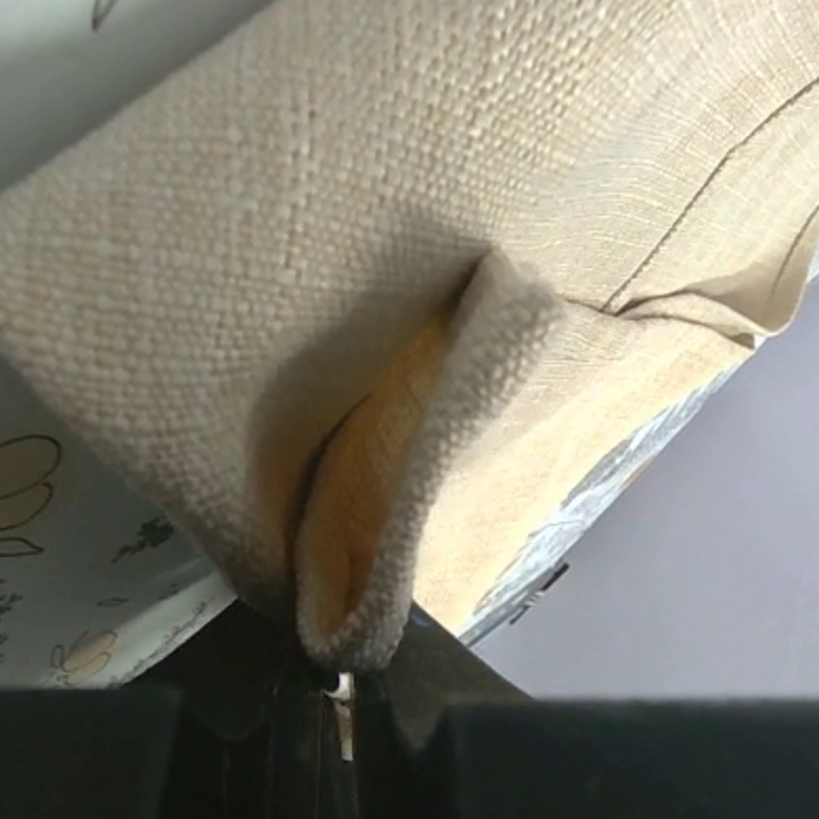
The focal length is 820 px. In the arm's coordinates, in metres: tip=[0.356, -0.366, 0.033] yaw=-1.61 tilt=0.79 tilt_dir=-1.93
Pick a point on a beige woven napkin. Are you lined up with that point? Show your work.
Beige woven napkin: at (262, 285)
Spot straight below the gripper: (300, 510)
Error right in the picture ≈ -0.007 m
Error up in the picture ≈ 0.080 m
Picture right, in the arm's axes = (cos(yaw), sin(yaw)) = (cos(-1.61), sin(-1.61)) = (-0.039, -0.999)
Picture up, in the arm's axes = (-sin(yaw), cos(yaw)) = (0.999, -0.039)
Move = error right × picture right + error up × picture up = -0.007 × (-0.039, -0.999) + 0.080 × (0.999, -0.039) = (0.080, 0.004) m
Target = tip + move = (0.356, -0.366) + (0.080, 0.004) = (0.436, -0.362) m
Length of the move = √(0.080² + 0.004²) = 0.080 m
Lined up (within 0.02 m)? 0.080 ≥ 0.02, so no
